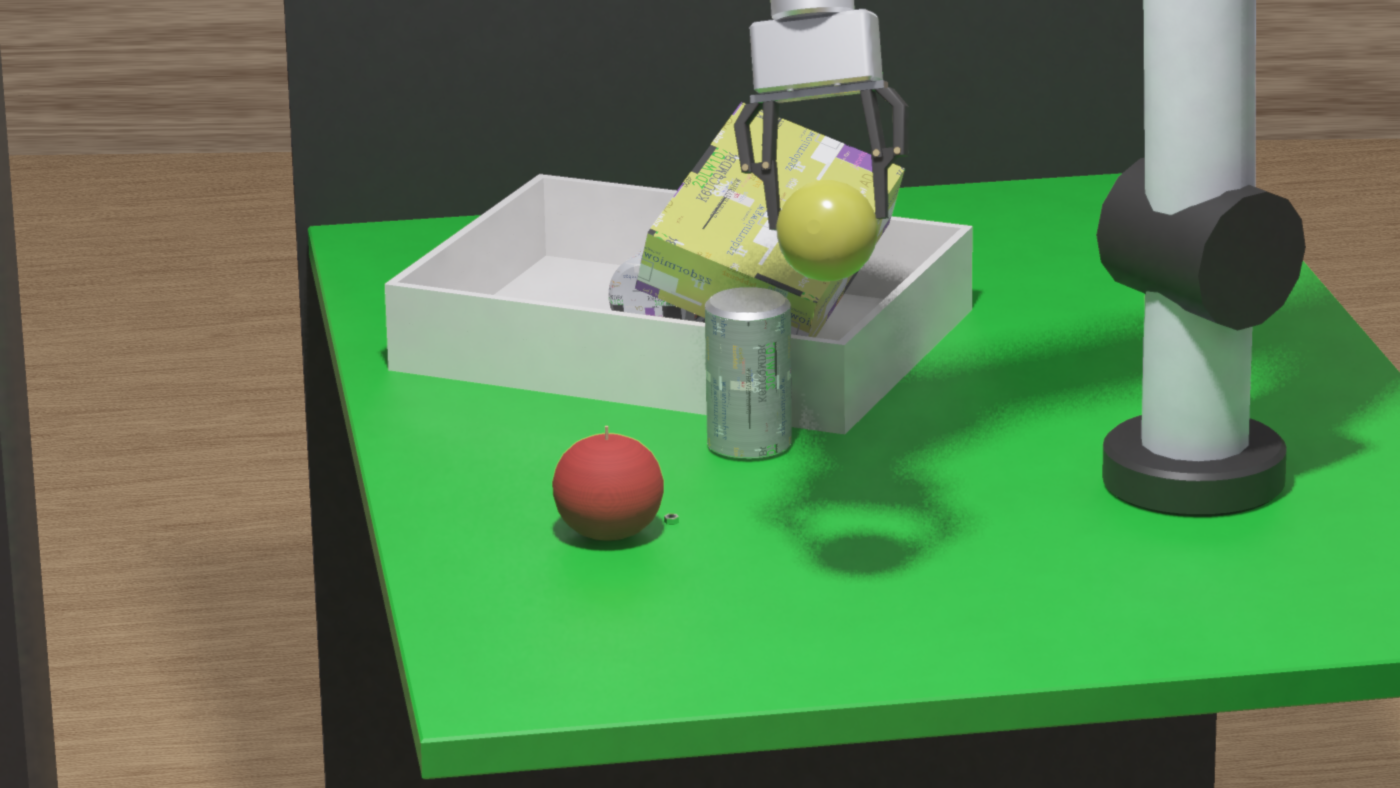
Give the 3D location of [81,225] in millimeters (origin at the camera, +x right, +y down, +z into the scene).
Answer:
(-955, -260, 6594)

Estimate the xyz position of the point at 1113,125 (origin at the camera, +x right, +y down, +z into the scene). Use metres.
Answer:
(0.380, -0.247, 3.926)

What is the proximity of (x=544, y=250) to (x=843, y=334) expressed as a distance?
32.7 cm

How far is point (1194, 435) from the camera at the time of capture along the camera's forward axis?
10.479 ft

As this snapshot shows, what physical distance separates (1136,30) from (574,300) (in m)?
0.62

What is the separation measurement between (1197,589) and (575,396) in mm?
606

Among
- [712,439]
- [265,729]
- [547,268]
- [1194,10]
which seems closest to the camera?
[1194,10]

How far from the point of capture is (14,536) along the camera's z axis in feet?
9.57

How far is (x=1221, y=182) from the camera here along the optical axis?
3.12 m

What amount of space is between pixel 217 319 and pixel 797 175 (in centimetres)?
284.4

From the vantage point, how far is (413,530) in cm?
319.0

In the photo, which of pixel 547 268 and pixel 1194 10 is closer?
pixel 1194 10

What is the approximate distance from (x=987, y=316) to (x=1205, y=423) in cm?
43.8

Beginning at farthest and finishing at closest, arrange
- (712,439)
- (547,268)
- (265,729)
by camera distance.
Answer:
(265,729) → (547,268) → (712,439)

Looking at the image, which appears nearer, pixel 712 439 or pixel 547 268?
pixel 712 439

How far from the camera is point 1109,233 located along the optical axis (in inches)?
125.32

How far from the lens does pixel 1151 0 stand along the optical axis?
309.0cm

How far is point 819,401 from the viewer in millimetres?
3354

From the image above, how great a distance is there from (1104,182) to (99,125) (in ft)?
10.76

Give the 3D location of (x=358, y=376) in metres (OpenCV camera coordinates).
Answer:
(-0.279, -0.014, 3.489)

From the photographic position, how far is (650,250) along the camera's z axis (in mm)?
3381

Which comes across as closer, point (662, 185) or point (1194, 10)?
point (1194, 10)

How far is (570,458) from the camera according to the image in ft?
10.31
